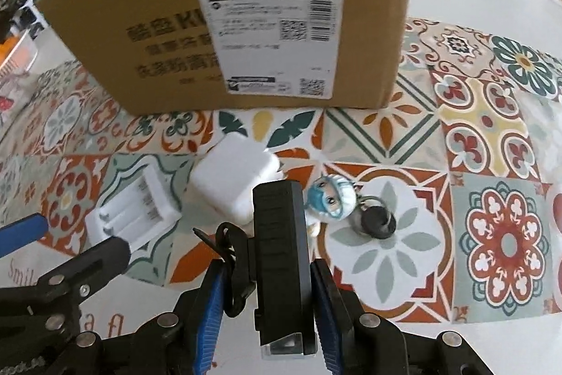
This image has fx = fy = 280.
I need the actual distance from the black bike light at column 279, row 259 to the large open cardboard box at column 244, row 16, not the on-screen one.
Answer:
12.5 cm.
Compared to 0.85 cm, is the black bike light wider? Yes or no?
Answer:
Yes.
checking depth order, the black bike light or the large open cardboard box nearer the camera?
Answer:
The black bike light.
Camera distance of the white power adapter?
Answer:
16.1 cm.
Please report the distance between the lens and the small figurine keychain.
Answer:
14.8 cm.
